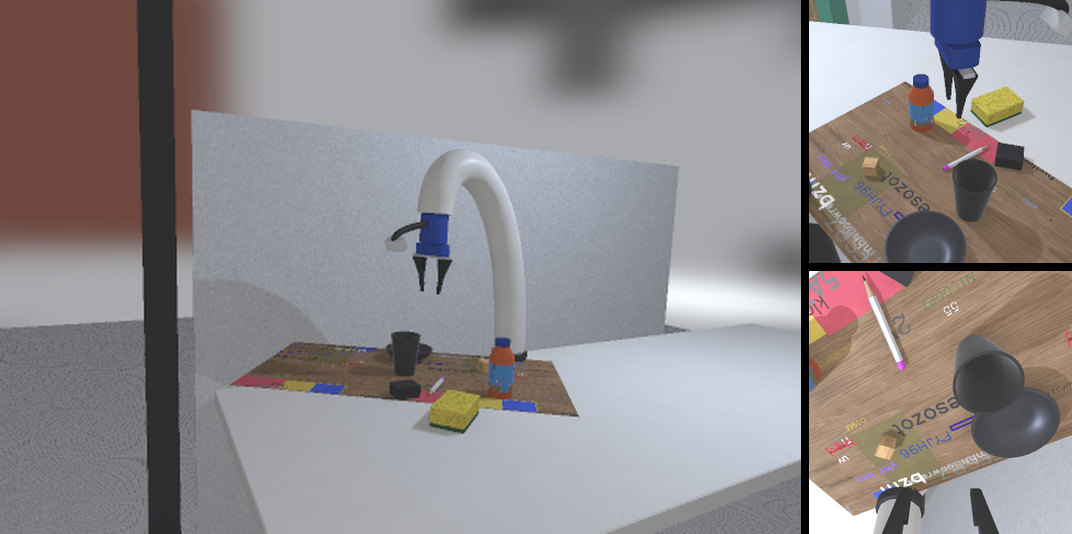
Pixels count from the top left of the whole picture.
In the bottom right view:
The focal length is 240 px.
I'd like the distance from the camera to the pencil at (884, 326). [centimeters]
27.0cm
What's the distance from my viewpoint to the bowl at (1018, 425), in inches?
13.9in
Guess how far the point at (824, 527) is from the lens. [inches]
19.2in
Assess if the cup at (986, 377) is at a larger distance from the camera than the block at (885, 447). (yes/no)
No
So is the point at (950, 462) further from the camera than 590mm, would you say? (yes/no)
No
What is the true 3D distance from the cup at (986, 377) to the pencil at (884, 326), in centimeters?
13.3cm
